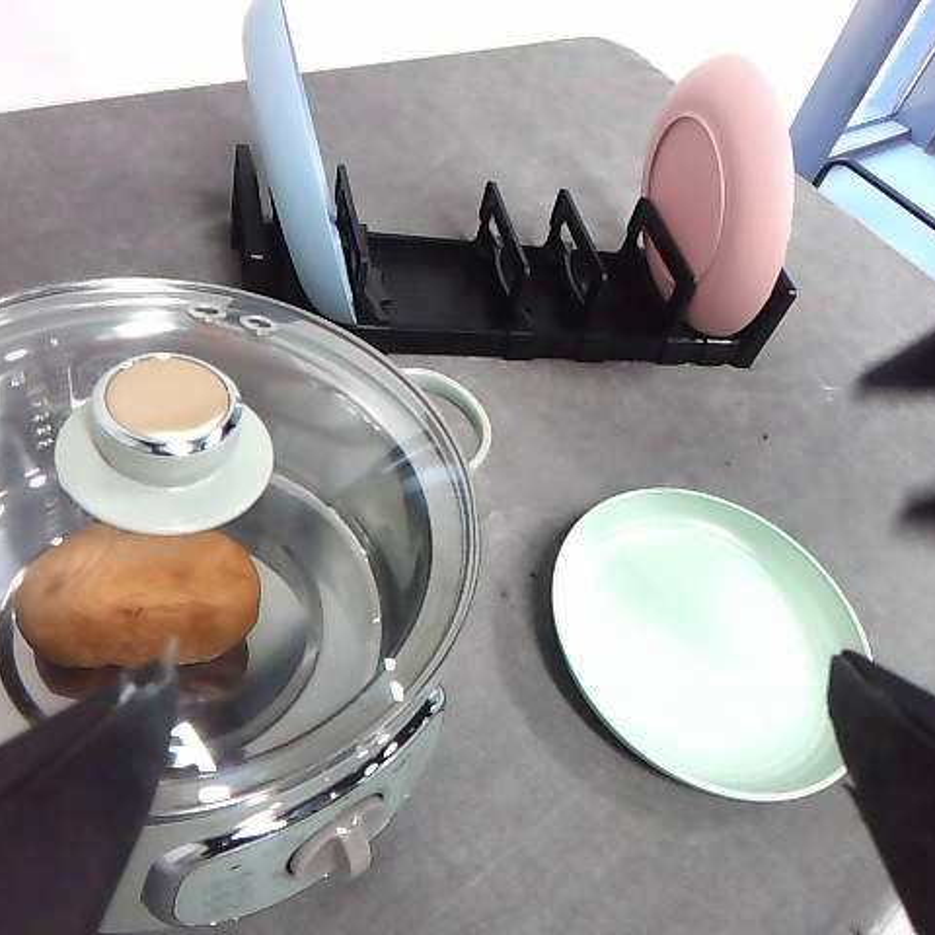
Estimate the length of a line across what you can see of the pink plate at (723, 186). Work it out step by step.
Actual size: about 19.5 cm
Opposite edges: (717, 57), (717, 336)
Size in the image = 336 - 57 = 279 px
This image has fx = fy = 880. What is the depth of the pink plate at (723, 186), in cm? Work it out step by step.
Distance from the camera = focal length * actual size / size in the image = 880 * 19.5 / 279 = 61.5 cm
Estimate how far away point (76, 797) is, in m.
0.09
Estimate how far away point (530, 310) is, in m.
0.69
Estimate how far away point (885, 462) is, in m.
0.71
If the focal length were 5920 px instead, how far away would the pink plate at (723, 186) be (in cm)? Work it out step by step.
Distance from the camera = focal length * actual size / size in the image = 5920 * 19.5 / 279 = 413.8 cm
